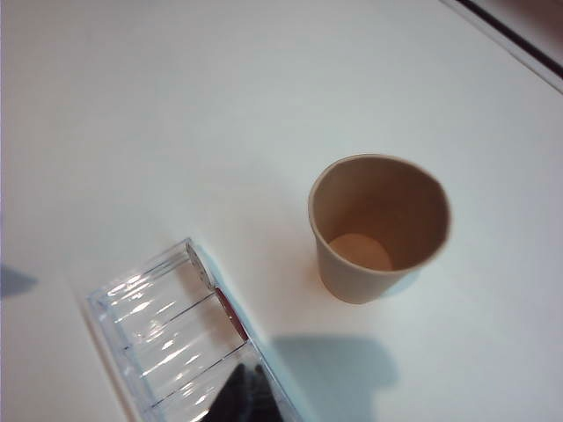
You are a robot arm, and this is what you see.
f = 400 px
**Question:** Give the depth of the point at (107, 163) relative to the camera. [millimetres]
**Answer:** 339

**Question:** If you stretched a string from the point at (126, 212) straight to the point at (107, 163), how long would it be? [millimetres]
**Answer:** 52

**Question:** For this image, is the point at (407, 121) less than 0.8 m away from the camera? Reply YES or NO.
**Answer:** YES

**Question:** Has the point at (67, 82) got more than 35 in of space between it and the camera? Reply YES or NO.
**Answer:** NO

